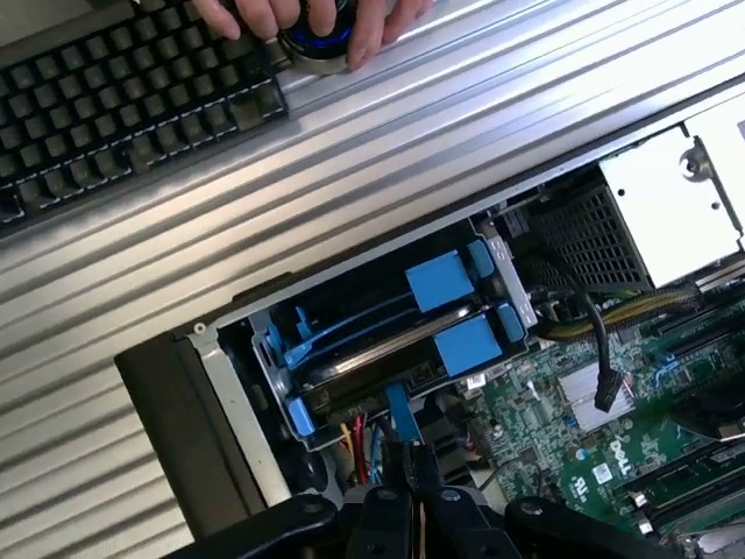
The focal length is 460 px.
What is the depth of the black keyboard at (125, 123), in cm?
33.2
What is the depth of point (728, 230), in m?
0.20
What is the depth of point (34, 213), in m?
0.34
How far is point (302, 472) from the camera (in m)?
0.22
